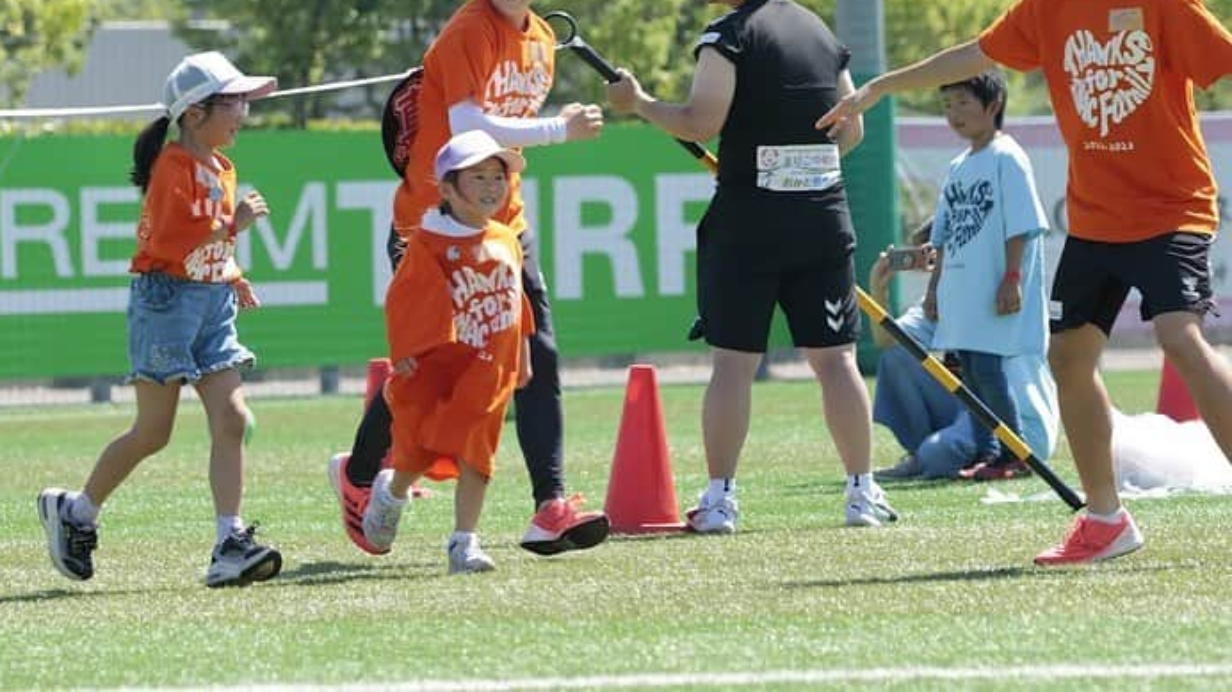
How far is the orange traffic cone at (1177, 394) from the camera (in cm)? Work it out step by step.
Edges: (1163, 358), (1193, 420)
Physical span ~ 31.5 cm
Apparent span = sqrt((1193 - 1163)**2 + (420 - 358)**2) = 69 px
Focal length ~ 5770 px
Depth = focal length * physical span / apparent span = 5770 * 31.5 / 69 = 2634.1 cm
